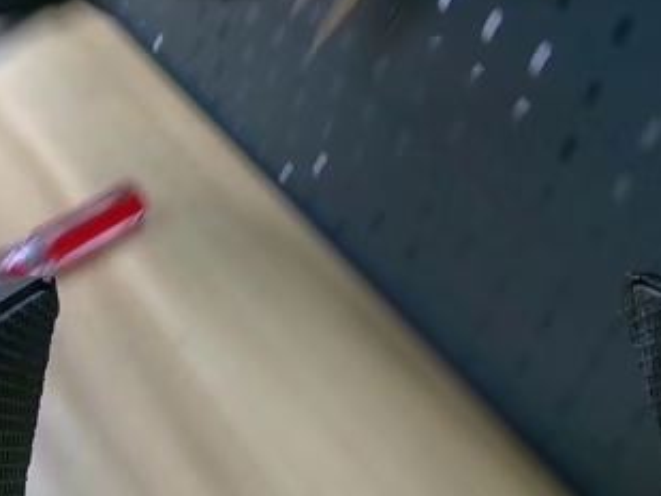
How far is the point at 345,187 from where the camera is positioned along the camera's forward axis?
404 millimetres

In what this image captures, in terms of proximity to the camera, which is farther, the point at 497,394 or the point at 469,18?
the point at 497,394

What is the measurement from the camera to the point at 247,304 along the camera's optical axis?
402 mm

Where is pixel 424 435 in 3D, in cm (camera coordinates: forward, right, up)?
(36.7, 3.9, -8.0)

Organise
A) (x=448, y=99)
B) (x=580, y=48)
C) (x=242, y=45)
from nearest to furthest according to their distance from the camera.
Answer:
(x=580, y=48)
(x=448, y=99)
(x=242, y=45)

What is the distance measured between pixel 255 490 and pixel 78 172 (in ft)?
0.678

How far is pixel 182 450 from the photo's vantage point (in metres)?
0.345

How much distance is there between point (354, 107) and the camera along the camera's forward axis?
1.230ft

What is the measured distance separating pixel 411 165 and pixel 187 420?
0.469 feet

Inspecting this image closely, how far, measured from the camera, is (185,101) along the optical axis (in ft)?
1.662

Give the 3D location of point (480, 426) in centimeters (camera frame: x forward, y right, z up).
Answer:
(37.3, 6.4, -7.7)

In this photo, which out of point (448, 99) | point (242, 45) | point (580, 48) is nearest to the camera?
point (580, 48)

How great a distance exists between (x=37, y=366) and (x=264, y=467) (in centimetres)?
26.2

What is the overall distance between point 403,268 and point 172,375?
4.52 inches

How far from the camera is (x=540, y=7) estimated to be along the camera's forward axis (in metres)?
0.270

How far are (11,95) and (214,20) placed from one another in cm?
13.8

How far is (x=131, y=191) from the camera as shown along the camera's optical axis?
1.445 feet

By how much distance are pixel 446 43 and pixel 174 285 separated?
0.578ft

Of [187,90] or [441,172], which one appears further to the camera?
[187,90]

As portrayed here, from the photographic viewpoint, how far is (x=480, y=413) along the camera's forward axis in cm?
37.7

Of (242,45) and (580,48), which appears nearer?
(580,48)

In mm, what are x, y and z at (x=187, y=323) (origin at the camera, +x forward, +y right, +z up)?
(389, -67, -35)

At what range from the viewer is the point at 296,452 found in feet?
1.155
